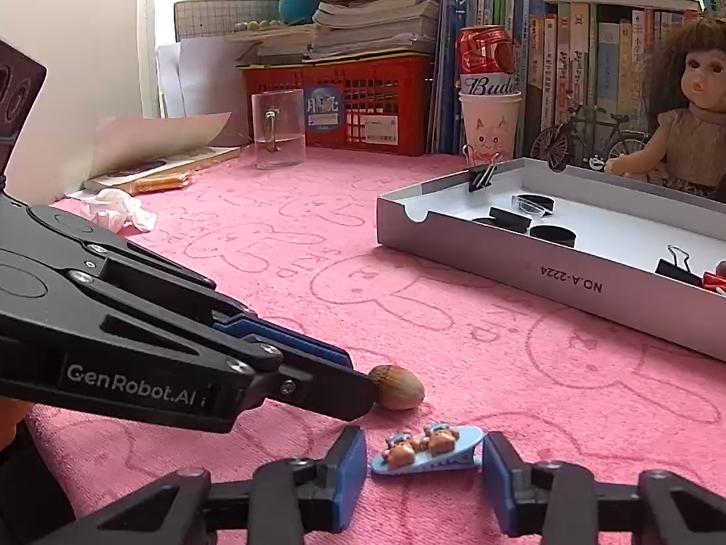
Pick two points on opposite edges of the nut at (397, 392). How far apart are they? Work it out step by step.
True size ~ 1.8 cm
Endpoints: (397, 364), (397, 411)
Apparent size = 411 - 364 = 47 px
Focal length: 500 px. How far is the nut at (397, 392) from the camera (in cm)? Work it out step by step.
Depth = focal length * true size / apparent size = 500 * 1.8 / 47 = 19.1 cm
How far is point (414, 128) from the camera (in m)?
0.666
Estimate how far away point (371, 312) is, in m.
0.268
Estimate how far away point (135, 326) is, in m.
0.108
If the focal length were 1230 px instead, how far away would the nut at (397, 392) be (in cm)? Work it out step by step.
Depth = focal length * true size / apparent size = 1230 * 1.8 / 47 = 47.1 cm
